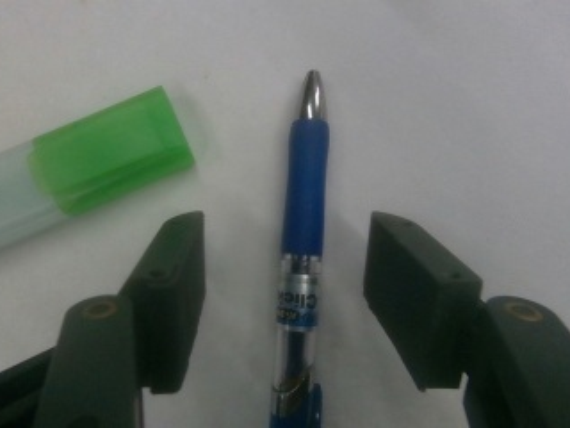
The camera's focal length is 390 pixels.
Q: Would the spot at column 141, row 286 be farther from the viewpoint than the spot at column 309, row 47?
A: No.
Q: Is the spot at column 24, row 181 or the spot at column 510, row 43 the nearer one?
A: Between the spot at column 24, row 181 and the spot at column 510, row 43, the one that comes first in depth is the spot at column 24, row 181.
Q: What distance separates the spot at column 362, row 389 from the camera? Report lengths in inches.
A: The spot at column 362, row 389 is at a depth of 4.6 inches.
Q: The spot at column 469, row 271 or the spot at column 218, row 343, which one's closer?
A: Of the spot at column 469, row 271 and the spot at column 218, row 343, the one nearer the lens is the spot at column 469, row 271.
